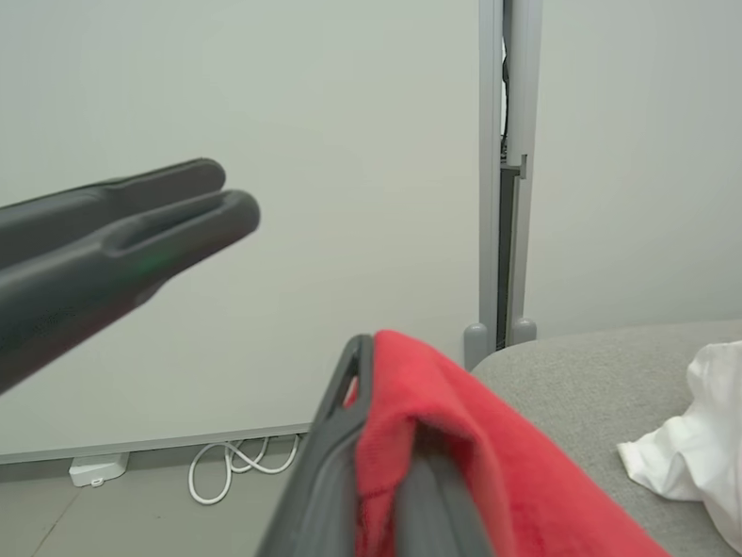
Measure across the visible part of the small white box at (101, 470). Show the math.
Real size ≈ 9.7 cm
Opposite edges: (70, 473), (125, 468)
Size in pixels = √((125 - 70)² + (473 - 468)²) = 55 px
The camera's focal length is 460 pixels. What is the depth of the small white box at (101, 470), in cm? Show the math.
Depth = focal length × real size / size in pixels = 460 × 9.7 / 55 = 81.1 cm
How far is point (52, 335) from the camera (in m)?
0.084
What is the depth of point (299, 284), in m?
0.716
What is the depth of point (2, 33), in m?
0.546
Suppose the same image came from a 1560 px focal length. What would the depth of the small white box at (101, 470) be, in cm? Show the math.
Depth = focal length × real size / size in pixels = 1560 × 9.7 / 55 = 275.1 cm
